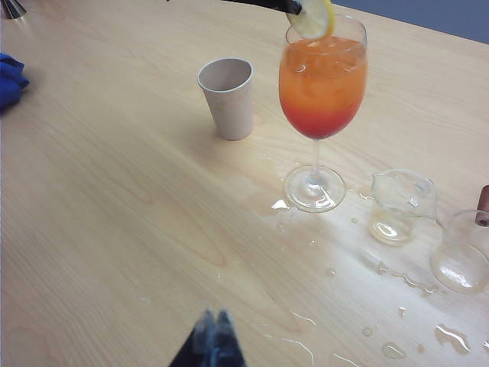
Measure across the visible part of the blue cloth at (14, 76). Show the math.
Physical size ≈ 8.2 cm
Edge pixels: (14, 59), (14, 102)
Apparent size = 102 − 59 = 43 px
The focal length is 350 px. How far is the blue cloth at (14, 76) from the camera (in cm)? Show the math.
Depth = focal length × physical size / apparent size = 350 × 8.2 / 43 = 66.7 cm
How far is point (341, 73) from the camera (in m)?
0.28
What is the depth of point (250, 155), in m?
0.48
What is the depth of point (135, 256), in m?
0.40
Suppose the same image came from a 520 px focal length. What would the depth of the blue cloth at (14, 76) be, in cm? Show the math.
Depth = focal length × physical size / apparent size = 520 × 8.2 / 43 = 99.2 cm
